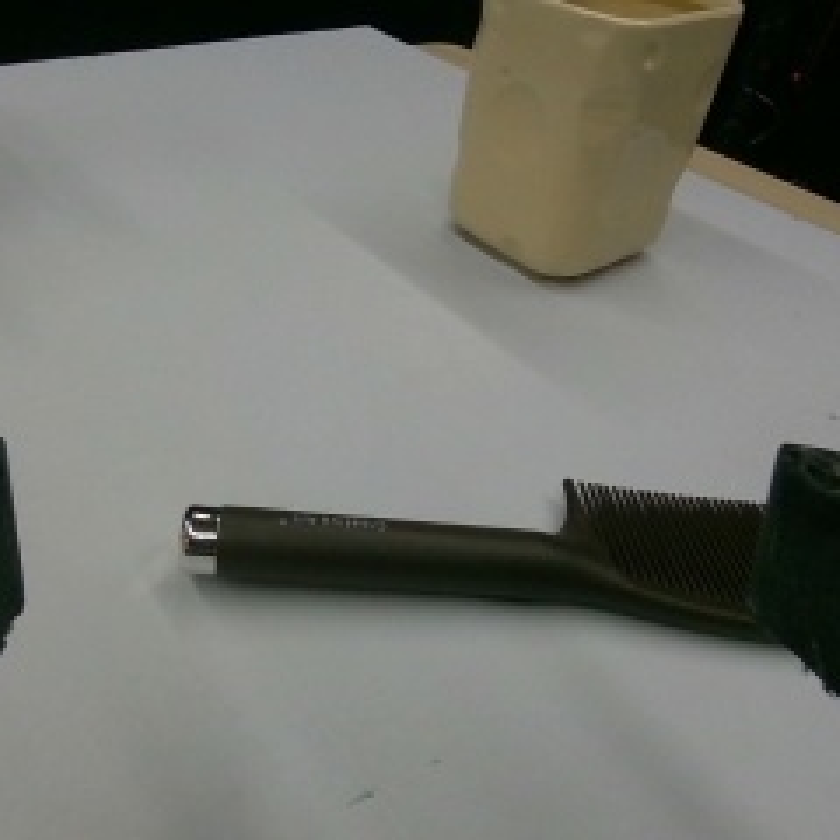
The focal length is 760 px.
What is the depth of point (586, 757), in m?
0.18
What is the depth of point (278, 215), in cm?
38.0
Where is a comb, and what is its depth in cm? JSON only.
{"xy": [649, 554], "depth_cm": 21.2}
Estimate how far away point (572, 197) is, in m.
0.31
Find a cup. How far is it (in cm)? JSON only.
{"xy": [596, 71], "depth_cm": 27.6}
